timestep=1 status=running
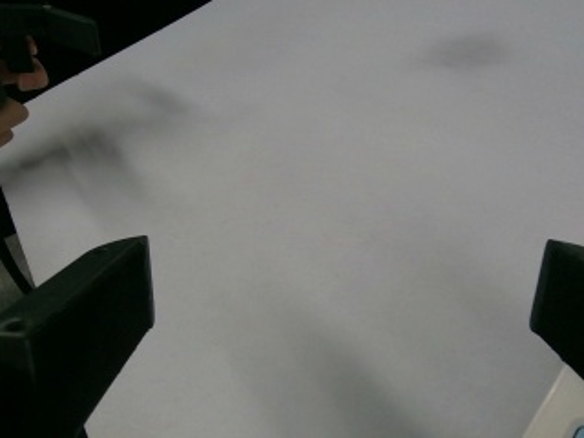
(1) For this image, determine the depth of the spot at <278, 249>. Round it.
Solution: Close to 23 cm.
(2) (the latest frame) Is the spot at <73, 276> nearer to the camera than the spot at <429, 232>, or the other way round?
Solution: The spot at <73, 276>, it seems.
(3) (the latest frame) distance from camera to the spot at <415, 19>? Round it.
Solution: Its depth is about 35 cm.
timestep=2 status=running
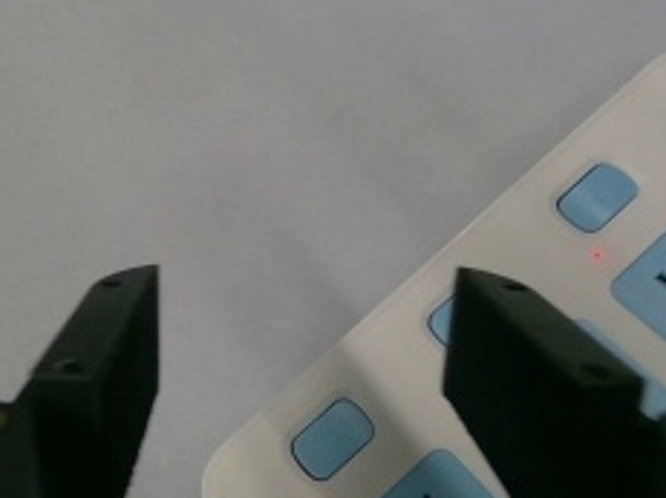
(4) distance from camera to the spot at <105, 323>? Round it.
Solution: 8 cm.
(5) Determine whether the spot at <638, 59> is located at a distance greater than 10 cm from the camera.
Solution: yes
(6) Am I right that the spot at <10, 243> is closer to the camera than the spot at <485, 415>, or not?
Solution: no
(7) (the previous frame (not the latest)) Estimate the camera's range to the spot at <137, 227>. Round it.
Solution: Depth: 28 cm.
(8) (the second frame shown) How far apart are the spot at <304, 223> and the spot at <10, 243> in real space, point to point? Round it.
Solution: I get 10 cm.
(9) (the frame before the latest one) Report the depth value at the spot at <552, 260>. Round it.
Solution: It's 8 cm away.
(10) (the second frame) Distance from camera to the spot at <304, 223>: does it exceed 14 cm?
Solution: yes
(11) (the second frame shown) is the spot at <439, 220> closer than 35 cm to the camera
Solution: yes
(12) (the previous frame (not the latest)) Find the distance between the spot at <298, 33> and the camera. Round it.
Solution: Roughly 41 cm from the viewpoint.
